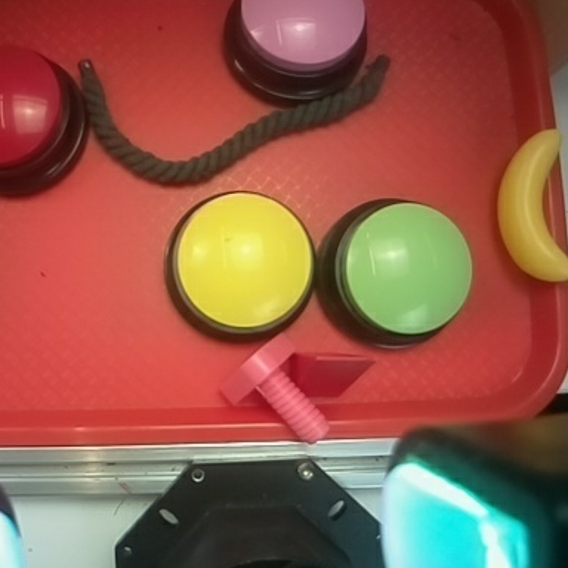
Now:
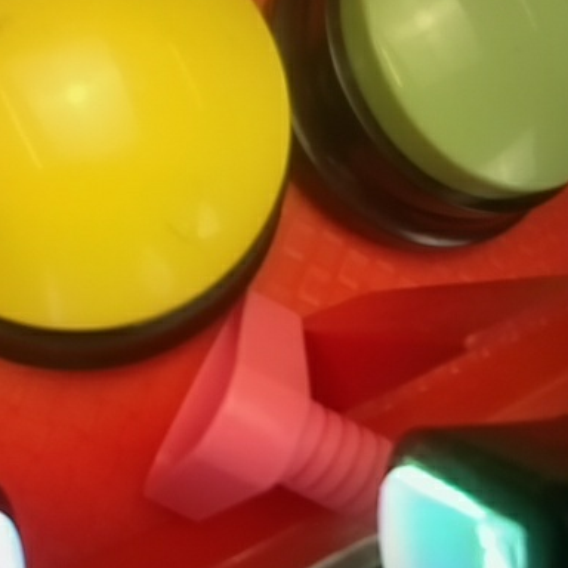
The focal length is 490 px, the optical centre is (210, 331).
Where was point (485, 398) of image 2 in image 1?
[370, 415]
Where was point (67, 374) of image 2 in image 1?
[204, 337]
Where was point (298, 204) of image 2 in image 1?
[316, 305]
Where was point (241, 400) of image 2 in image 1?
[257, 354]
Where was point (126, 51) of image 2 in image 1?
[263, 242]
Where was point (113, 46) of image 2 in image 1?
[259, 240]
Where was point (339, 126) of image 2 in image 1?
[333, 282]
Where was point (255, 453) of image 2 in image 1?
[255, 371]
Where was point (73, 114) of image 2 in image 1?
[240, 257]
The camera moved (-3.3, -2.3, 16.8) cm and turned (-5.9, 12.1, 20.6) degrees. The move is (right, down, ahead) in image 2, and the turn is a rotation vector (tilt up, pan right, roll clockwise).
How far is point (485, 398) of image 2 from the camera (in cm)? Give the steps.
In image 1: (370, 415)
Lens distortion: too large to triangulate
Depth by eye ~ 12.3 cm
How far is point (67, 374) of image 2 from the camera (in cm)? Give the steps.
In image 1: (204, 337)
Lens distortion: small
With the camera's turn undone = (204, 337) rotated by (5.9, -12.1, -20.6) degrees = (94, 307)
Shift in y = 307 - 374 = -67 px
Pixels from centre = 307 - 331 = -24 px
Depth = (focal length * move down - pixels from centre * move ahead) / shift = (490 * (-2.3) - (-24) * 16.8) / (-67) = (-1127 - (-403.2)) / (-67) = -723.8 / (-67) = 10.8 cm
